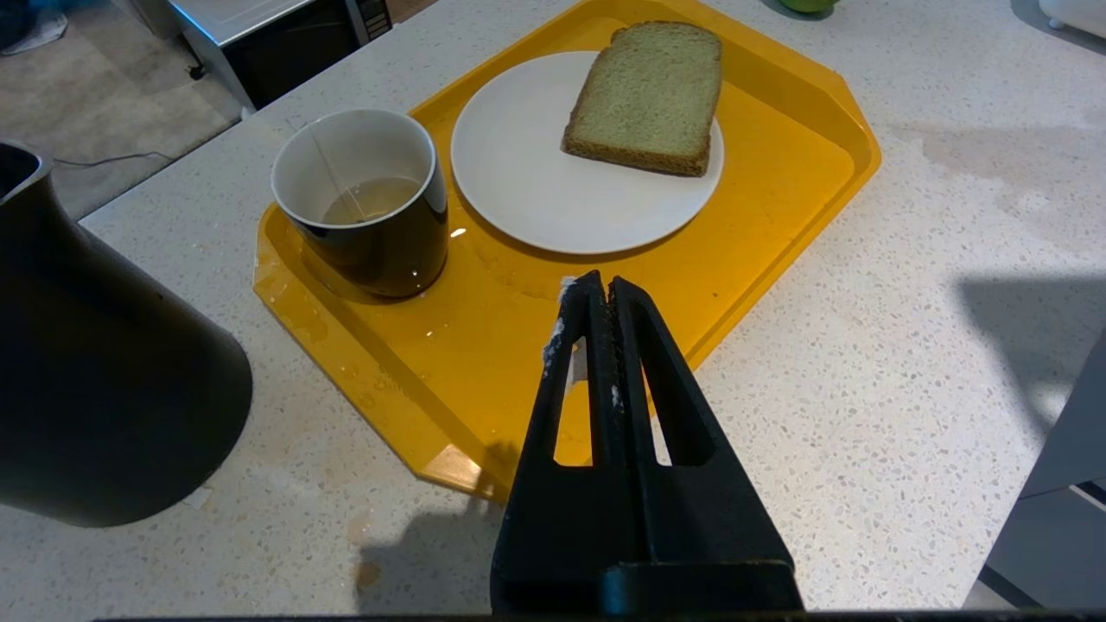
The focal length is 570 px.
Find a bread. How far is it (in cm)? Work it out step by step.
Pixel: (647, 94)
Opposite edges: (585, 81), (717, 105)
Size in the image = √((717 - 585)² + (105 - 81)²) = 134 px
Physical size ≈ 10.2 cm
Depth = focal length · physical size / size in the image = 570 · 10.2 / 134 = 43.4 cm
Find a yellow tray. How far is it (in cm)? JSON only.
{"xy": [778, 163], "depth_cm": 43.3}
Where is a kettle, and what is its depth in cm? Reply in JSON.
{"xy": [96, 362], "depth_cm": 24.2}
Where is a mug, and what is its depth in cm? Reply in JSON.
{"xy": [362, 203], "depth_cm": 36.0}
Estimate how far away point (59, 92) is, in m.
1.670
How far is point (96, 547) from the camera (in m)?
0.304
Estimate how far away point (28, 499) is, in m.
0.261
